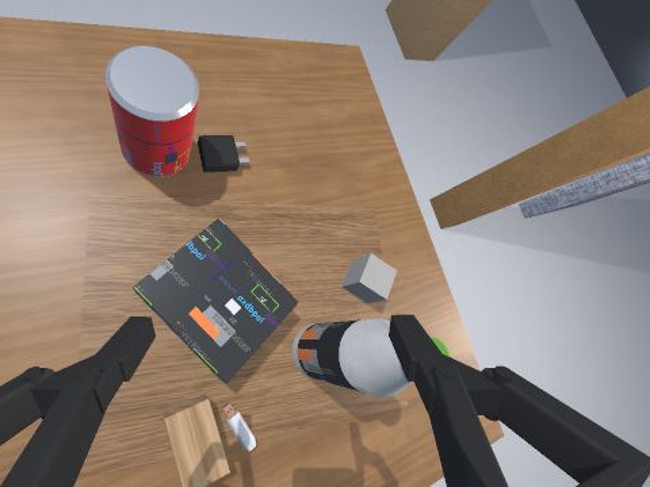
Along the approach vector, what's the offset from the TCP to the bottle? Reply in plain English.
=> Still 9.2 centimeters.
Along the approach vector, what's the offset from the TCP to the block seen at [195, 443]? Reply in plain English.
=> Still 8.3 centimeters.
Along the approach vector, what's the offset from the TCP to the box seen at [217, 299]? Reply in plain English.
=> Still 15.4 centimeters.
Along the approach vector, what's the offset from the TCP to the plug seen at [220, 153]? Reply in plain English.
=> Still 28.1 centimeters.
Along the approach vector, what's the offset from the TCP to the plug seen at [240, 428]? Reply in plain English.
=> Still 11.0 centimeters.
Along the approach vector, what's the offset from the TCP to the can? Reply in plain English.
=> Still 18.0 centimeters.
